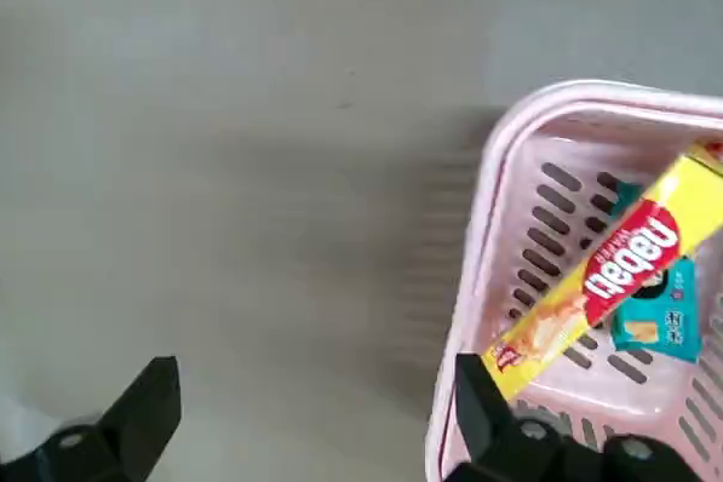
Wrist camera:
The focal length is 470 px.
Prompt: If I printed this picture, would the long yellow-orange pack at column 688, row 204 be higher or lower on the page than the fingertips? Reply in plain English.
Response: In the picture, the long yellow-orange pack at column 688, row 204 appears higher than the fingertips.

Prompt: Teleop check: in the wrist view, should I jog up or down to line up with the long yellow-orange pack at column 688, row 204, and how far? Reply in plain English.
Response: Aligning the fingers with the long yellow-orange pack at column 688, row 204, as seen in the wrist camera, takes a vertical move of 0.039m up.

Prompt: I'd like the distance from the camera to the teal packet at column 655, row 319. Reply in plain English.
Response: The camera is separated from the teal packet at column 655, row 319 by 0.336m.

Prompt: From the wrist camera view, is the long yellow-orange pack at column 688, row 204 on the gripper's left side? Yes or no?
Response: No

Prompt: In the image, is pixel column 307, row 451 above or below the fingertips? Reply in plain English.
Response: Pixel column 307, row 451 appears below the fingertips in the image.

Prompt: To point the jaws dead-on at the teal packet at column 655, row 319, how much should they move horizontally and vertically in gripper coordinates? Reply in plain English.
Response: In the tool frame, pointing the fingers straight at the teal packet at column 655, row 319 calls for a shift of 0.231m to the right and 0.057m down.

